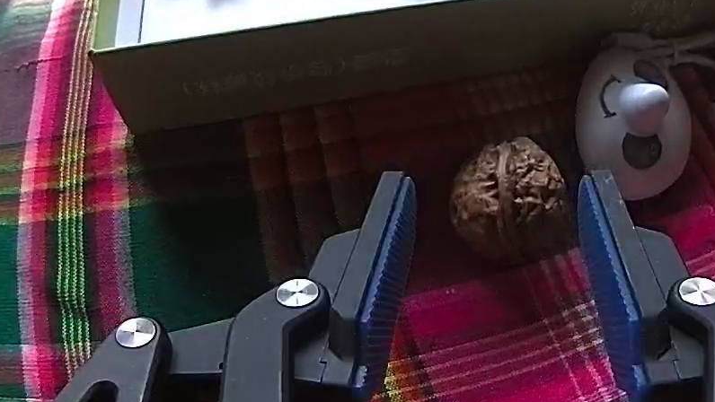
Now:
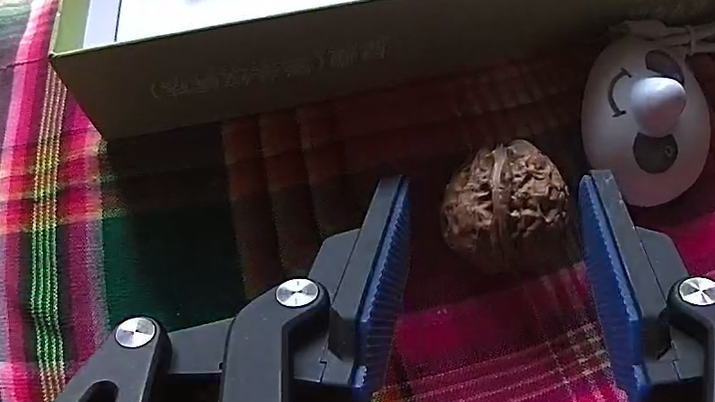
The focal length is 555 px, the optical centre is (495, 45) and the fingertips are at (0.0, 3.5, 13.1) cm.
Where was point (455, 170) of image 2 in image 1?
[463, 164]
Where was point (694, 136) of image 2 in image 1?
[677, 138]
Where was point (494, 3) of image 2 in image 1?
[495, 15]
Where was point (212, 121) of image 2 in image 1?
[234, 118]
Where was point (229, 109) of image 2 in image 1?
[251, 107]
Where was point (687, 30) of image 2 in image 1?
[671, 43]
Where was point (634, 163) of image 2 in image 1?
[623, 160]
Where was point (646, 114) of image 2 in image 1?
[633, 116]
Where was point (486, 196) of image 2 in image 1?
[492, 185]
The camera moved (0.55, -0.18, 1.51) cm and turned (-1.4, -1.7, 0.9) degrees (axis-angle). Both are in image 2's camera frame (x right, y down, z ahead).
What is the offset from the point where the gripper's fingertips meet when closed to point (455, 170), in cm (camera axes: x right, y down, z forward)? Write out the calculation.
Same point in image 1: (463, 164)
Lens distortion: small
Corrected for the turn = (463, 164) rotated by (1.4, 1.7, -0.9) degrees = (481, 150)
Parallax in x = 481 - 455 = 26 px
Pixels from centre = 481 - 495 = -14 px
Depth = (focal length * move right - pixels from centre * move ahead) / parallax = (555 * 0.55 - (-14) * 1.51) / 26 = (305.25 - (-21.14)) / 26 = 326.39 / 26 = 12.6 cm
Right of the camera = (x - centre x) * depth / focal length = (455 - 495) * 12.6 / 555 = -0.9 cm
Down from the camera = (y - centre y) * depth / focal length = (170 - 45) * 12.6 / 555 = 2.8 cm
From the fingertips = (right, down, depth) - fingertips = (-0.9, 2.8, 12.6) - (0.0, 3.5, 13.1) = (-0.9, -0.7, -0.5) cm
If I closed now, would that point be between the fingertips? yes
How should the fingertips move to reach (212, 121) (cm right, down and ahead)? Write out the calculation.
Same point in image 1: (234, 118)
Lens distortion: too large to triangulate
Depth by eye: about 13.1 cm
Right of the camera: about -7.4 cm
Down from the camera: about 2.0 cm
From the fingertips = (right, down, depth) - fingertips = (-7.4, 2.0, 13.1) - (0.0, 3.5, 13.1) = (-7.4, -1.5, 0.0) cm
If I closed now, would that point be between the fingertips? no
